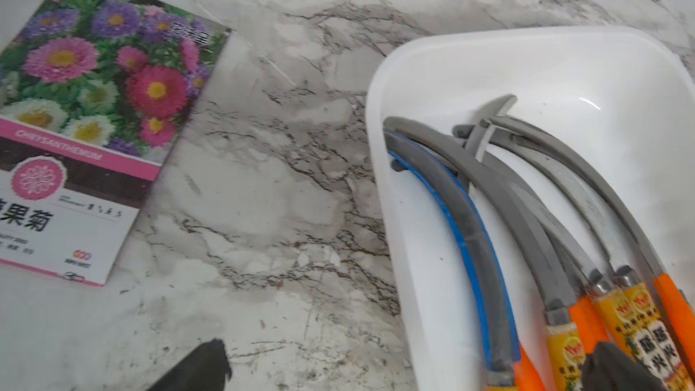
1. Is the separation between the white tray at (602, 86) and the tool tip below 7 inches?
No.
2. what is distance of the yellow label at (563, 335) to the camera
~9.0 inches.
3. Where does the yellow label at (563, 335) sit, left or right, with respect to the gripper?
Right.
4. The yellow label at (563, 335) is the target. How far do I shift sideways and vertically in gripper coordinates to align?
4.1 inches to the right, 4.4 inches down.
